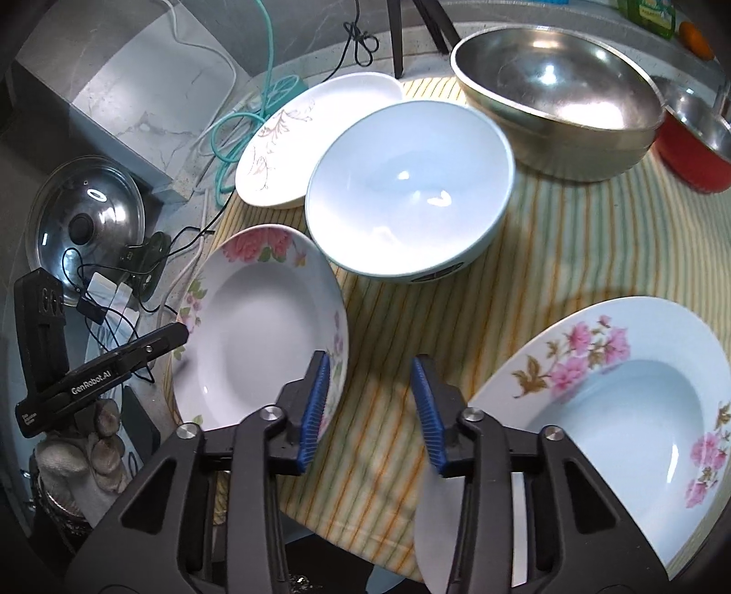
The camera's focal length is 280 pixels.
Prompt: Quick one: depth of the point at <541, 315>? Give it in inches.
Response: 5.2 inches.

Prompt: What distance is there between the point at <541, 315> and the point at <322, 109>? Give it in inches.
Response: 11.6 inches.

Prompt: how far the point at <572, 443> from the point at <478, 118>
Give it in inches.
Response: 5.7 inches.

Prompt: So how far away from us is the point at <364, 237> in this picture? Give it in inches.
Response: 6.2 inches.

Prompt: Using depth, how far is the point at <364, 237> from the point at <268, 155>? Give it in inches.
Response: 7.7 inches.

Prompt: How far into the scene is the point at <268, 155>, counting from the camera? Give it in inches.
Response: 10.7 inches.

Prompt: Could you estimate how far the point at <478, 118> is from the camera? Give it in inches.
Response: 4.6 inches.

